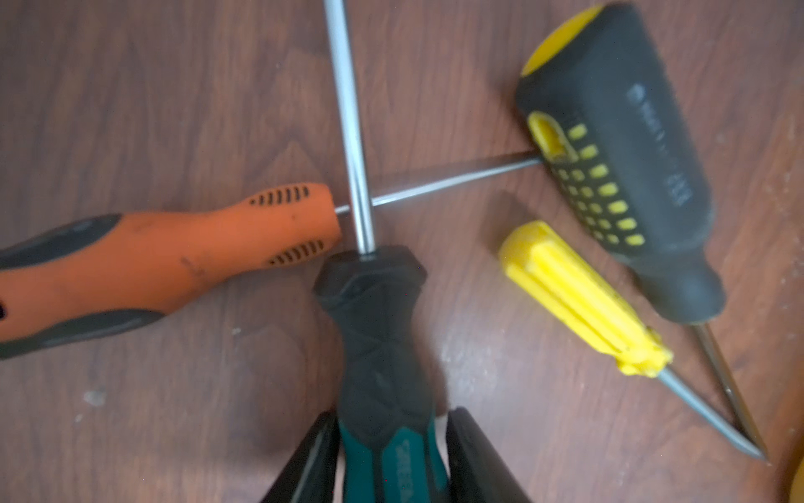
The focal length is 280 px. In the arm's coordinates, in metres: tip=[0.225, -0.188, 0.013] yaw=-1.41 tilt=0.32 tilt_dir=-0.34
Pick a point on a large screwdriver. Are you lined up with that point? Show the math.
Large screwdriver: pixel (99, 276)
Where the gripper would land: (395, 419)
Gap right in the picture: about -0.064 m
Gap up in the picture: about 0.054 m
Picture right, in the arm's axes = (cos(yaw), sin(yaw)) = (cos(-1.41), sin(-1.41)) = (0.160, -0.987)
Picture up, in the arm's axes = (-sin(yaw), cos(yaw)) = (0.987, 0.160)
Move = gap right * picture right + gap up * picture up = -0.064 * (0.160, -0.987) + 0.054 * (0.987, 0.160) = (0.043, 0.072) m
Target = tip + move = (0.225, -0.188) + (0.043, 0.072) = (0.268, -0.116) m
Distance to move = sqrt(0.043^2 + 0.072^2) = 0.084 m
Lined up (within 0.02 m)? 0.084 >= 0.02, so no
